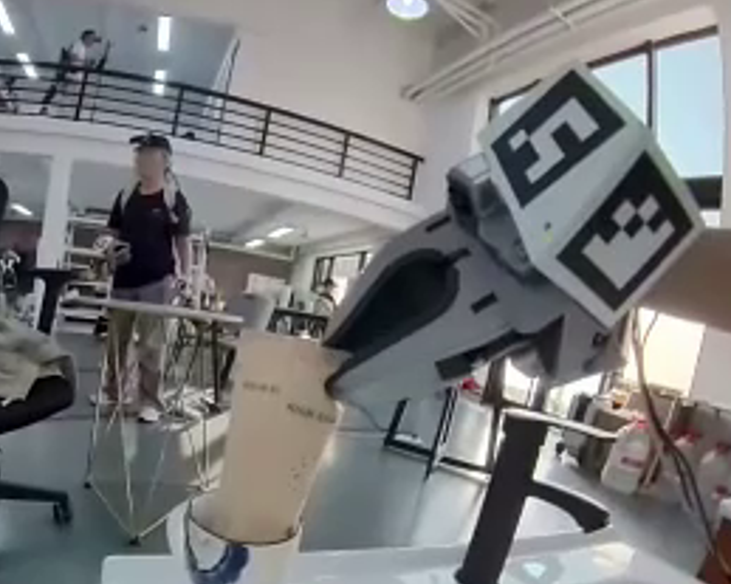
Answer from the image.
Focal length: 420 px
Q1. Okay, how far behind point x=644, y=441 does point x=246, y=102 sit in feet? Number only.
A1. 10.5

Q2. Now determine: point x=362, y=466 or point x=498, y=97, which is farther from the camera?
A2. point x=498, y=97

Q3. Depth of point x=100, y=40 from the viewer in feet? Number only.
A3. 16.4

